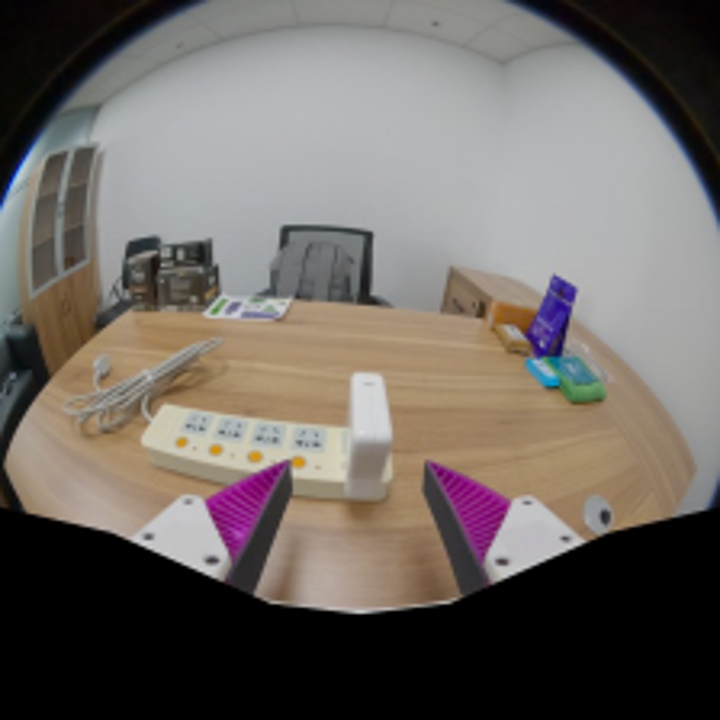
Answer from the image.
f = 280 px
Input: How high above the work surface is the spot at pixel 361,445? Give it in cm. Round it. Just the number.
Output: 11
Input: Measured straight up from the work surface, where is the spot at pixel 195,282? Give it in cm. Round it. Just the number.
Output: 7
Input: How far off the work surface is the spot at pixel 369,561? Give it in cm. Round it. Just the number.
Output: 0
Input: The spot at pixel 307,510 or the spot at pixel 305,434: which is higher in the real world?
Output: spot at pixel 305,434
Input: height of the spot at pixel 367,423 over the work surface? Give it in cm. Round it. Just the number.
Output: 11
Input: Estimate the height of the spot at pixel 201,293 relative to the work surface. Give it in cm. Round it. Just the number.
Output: 5
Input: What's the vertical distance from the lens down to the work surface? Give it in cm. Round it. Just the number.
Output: 24
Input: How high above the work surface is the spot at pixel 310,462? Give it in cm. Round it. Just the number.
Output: 3
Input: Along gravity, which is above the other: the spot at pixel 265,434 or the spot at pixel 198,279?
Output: spot at pixel 198,279
